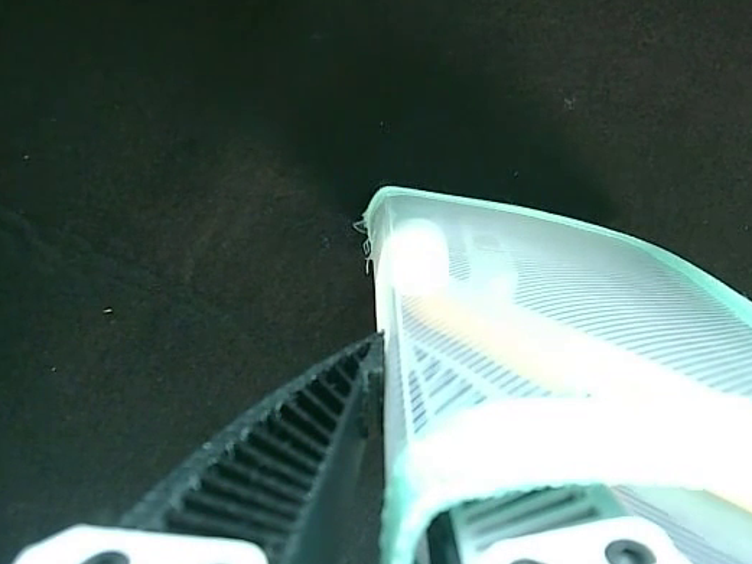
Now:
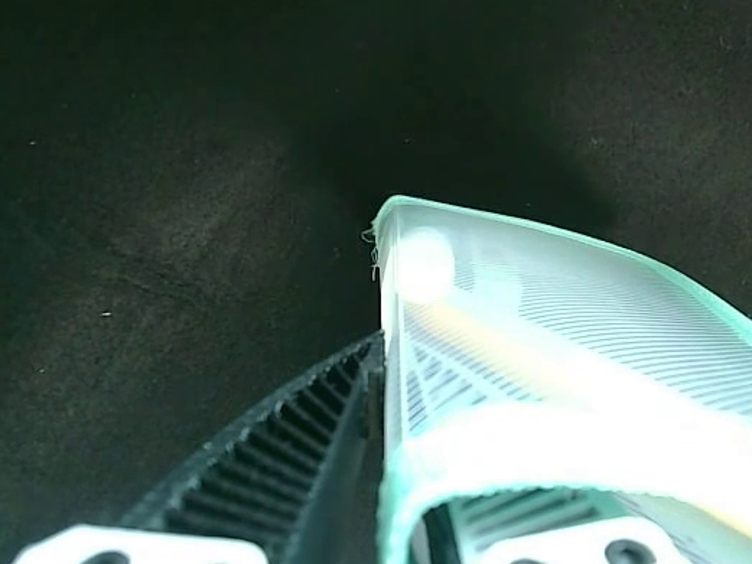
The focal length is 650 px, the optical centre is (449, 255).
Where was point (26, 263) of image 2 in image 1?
[33, 270]
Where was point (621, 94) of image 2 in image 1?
[584, 51]
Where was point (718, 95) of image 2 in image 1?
[682, 42]
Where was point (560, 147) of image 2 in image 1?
[530, 110]
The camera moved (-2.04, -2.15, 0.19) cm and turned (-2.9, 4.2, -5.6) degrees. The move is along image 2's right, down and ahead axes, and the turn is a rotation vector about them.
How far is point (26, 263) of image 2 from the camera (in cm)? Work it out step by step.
Same point in image 1: (33, 270)
Lens distortion: small
Without the rotation = (33, 270) rotated by (2.9, -4.2, 5.6) degrees = (-36, 192)
Disparity in y = 192 - 263 = -71 px
Pixels from centre = 192 - 255 = -63 px
Depth = (focal length × move down - pixels from centre × move ahead) / disparity = (650 × (-2.15) - (-63) × 0.19) / (-71) = (-1397.5 - (-11.97)) / (-71) = -1385.53 / (-71) = 19.5 cm
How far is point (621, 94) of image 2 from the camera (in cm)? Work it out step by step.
Same point in image 1: (584, 51)
Lens distortion: small
Without the rotation = (584, 51) rotated by (2.9, -4.2, 5.6) degrees = (558, 29)
Disparity in y = 29 - 94 = -65 px
Pixels from centre = 29 - 255 = -226 px
Depth = (focal length × move down - pixels from centre × move ahead) / disparity = (650 × (-2.15) - (-226) × 0.19) / (-65) = (-1397.5 - (-42.94)) / (-65) = -1354.56 / (-65) = 20.8 cm
